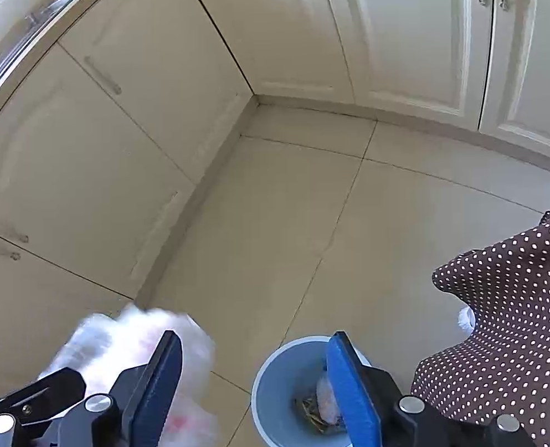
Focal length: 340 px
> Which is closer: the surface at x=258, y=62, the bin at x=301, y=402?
It looks like the bin at x=301, y=402 is nearer.
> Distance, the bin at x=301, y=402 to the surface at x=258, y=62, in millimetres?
Roughly 1007 millimetres.
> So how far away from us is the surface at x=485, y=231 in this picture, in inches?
Its depth is about 31.5 inches.
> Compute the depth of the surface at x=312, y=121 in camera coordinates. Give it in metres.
Its depth is about 1.159 metres.
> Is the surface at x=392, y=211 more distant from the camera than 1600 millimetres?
No
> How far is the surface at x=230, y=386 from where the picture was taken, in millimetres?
The camera is 842 millimetres from the surface at x=230, y=386.
